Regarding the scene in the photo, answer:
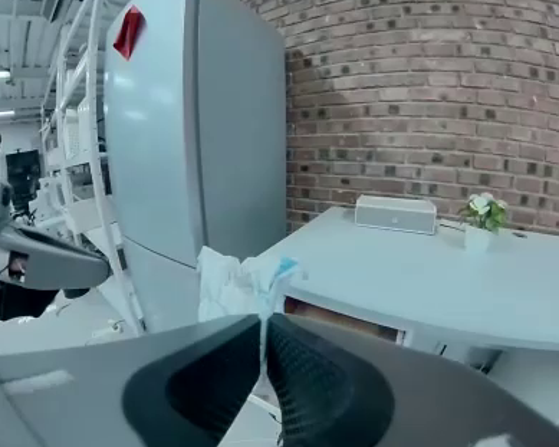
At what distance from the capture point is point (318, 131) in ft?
2.824

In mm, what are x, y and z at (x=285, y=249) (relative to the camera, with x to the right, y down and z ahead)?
(14, 63, 527)

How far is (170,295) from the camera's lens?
0.656m

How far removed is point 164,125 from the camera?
0.451 metres

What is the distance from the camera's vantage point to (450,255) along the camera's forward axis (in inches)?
18.17

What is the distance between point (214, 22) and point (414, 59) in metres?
0.687

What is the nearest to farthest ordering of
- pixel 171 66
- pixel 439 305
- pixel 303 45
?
pixel 439 305, pixel 171 66, pixel 303 45

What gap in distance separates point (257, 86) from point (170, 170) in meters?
0.416

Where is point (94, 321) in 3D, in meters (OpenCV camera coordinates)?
(-1.158, 0.640, 1.051)

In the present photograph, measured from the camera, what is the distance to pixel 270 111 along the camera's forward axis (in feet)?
2.424

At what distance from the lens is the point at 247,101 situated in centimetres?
61.3

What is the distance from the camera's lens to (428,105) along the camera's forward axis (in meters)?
0.628

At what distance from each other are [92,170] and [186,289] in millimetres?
596

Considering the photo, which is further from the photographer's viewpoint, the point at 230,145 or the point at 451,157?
the point at 451,157

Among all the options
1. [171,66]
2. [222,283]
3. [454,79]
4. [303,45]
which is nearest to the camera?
[222,283]

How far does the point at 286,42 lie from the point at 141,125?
748mm

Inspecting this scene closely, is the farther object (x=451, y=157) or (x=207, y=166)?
(x=451, y=157)

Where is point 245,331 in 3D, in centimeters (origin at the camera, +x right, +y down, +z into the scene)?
(-1.5, 4.8, 9.0)

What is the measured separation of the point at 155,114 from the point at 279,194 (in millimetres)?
562

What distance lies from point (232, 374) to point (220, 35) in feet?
2.266

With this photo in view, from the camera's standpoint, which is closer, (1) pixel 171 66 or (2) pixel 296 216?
(1) pixel 171 66

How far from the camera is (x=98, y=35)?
499 mm

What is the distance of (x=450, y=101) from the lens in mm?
585
